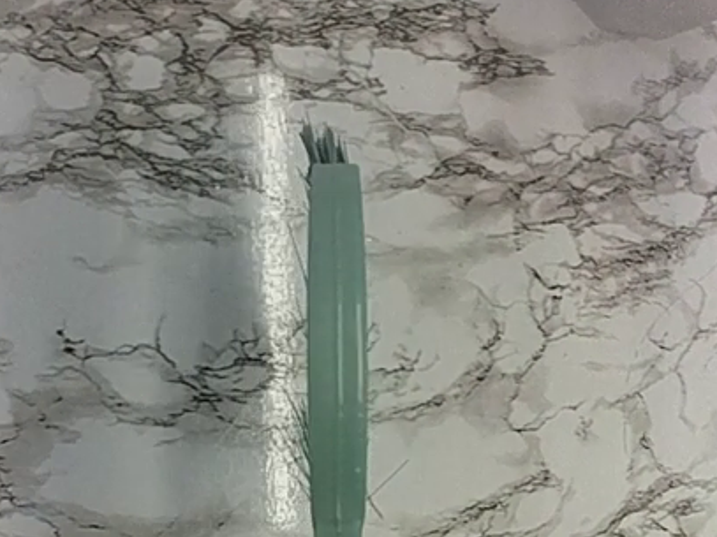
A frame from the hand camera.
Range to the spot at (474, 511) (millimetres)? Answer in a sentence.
The distance between the lens and the spot at (474, 511) is 338 mm.
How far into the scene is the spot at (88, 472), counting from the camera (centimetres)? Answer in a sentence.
In this image, the depth of the spot at (88, 472) is roughly 27.9 cm.
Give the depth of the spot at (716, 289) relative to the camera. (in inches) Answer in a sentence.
From the lens, the spot at (716, 289) is about 16.0 in away.
